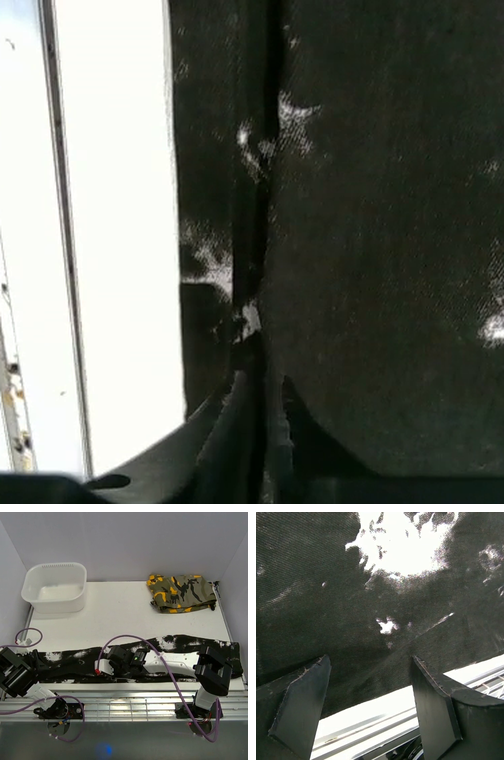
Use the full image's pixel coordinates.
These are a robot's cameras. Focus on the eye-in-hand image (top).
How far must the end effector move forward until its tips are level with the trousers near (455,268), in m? approximately 0.041 m
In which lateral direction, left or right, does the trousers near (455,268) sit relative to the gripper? right
